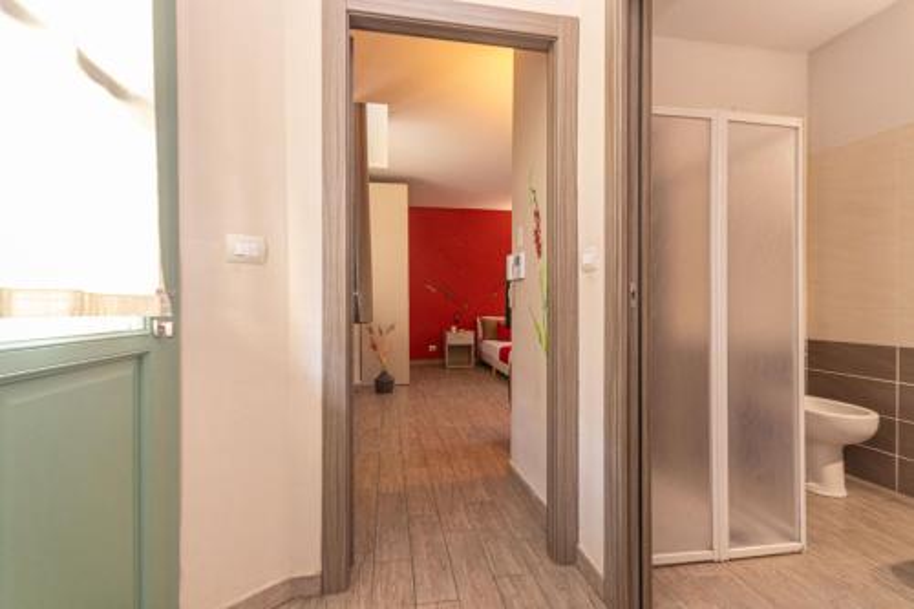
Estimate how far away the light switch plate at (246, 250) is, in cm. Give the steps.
Opposite edges: (225, 248), (266, 248)
Actual size ~ 13.2 cm
Apparent size = 266 - 225 = 41 px
Focal length ~ 450 px
Distance = focal length * actual size / apparent size = 450 * 13.2 / 41 = 144.9 cm
